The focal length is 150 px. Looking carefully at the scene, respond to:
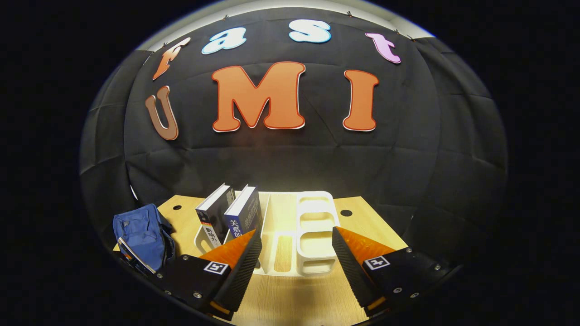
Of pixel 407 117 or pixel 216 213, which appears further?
pixel 407 117

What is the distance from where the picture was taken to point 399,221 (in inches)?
25.57

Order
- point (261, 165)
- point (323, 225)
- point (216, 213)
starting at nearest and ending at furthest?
point (216, 213) → point (323, 225) → point (261, 165)

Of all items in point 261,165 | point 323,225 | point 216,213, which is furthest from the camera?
point 261,165

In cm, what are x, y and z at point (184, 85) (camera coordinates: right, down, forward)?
(-45.8, -39.8, 40.0)

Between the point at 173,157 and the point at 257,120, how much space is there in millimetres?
484

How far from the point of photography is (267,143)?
531 millimetres

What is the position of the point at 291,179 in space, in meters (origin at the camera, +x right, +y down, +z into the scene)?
(0.003, 0.060, 0.605)

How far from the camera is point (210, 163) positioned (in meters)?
0.58

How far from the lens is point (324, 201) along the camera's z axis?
387 mm

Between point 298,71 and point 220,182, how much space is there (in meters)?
0.62

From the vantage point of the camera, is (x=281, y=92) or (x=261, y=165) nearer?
(x=281, y=92)

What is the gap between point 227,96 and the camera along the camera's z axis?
1.430ft

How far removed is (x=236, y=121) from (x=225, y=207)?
350mm

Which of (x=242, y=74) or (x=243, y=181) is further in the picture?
(x=243, y=181)

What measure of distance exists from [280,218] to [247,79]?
1.808ft

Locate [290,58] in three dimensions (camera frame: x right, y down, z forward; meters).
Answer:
(0.001, -0.439, 0.383)

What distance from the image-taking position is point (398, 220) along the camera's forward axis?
649 millimetres

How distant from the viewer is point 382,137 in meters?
0.51

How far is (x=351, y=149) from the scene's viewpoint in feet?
1.76

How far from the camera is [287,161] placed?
1.865 ft

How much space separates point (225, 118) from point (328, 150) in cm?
41.6

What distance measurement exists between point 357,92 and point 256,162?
1.655 ft
